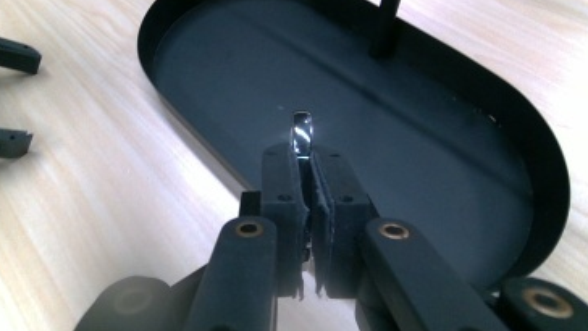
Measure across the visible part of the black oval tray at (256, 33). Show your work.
Physical size ≈ 30.0 cm
Edges: (150, 8), (561, 230)
Size in the image = √((561 − 150)² + (230 − 8)²) = 467 px
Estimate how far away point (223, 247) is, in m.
0.065
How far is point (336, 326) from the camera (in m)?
0.180
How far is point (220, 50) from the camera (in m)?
0.280
